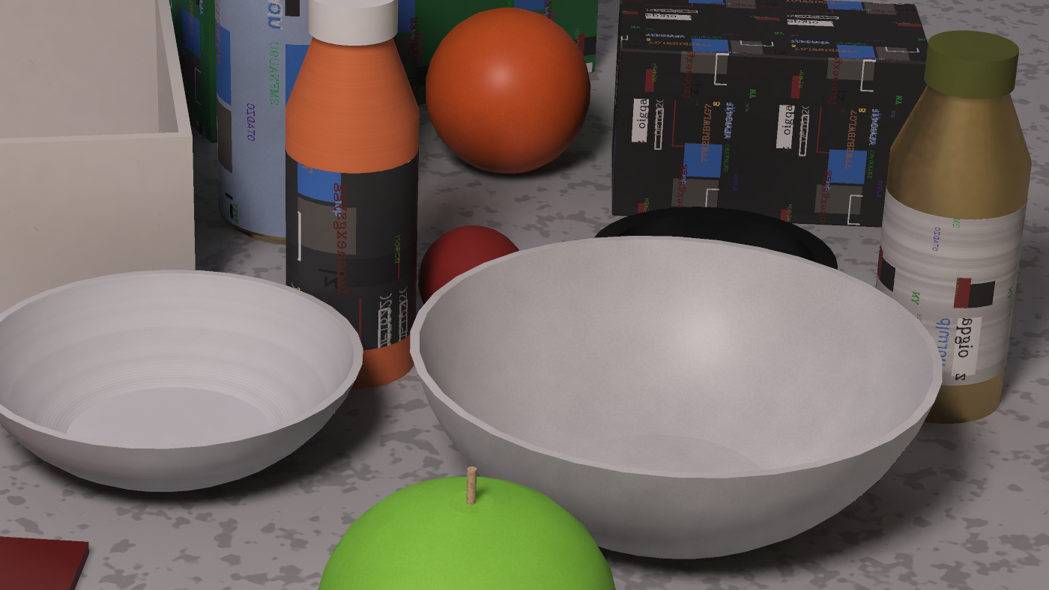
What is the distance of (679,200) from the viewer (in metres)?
1.04

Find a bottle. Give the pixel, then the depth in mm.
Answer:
[355, 180], 870 mm

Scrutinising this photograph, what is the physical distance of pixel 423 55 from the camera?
3.734 feet

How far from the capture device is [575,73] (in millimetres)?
1054

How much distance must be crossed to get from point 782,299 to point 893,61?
16.9 centimetres

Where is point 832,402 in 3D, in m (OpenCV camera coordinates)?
(0.102, 0.036, 0.862)

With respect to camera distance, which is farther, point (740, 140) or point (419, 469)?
point (740, 140)

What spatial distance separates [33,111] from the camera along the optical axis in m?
1.08

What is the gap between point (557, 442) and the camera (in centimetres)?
86.4

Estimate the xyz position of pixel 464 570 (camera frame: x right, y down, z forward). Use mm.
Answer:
(-15, 71, 666)

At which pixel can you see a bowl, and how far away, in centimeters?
(171, 376), 89.4 centimeters

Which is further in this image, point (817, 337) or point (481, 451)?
point (817, 337)

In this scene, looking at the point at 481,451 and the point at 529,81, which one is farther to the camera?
the point at 529,81

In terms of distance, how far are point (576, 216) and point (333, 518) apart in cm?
25.6

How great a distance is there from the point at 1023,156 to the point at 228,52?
1.004 ft

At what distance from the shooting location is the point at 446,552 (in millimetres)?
670

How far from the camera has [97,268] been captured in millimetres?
929

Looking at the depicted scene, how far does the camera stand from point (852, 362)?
86.3 cm

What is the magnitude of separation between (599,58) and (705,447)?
37.9cm
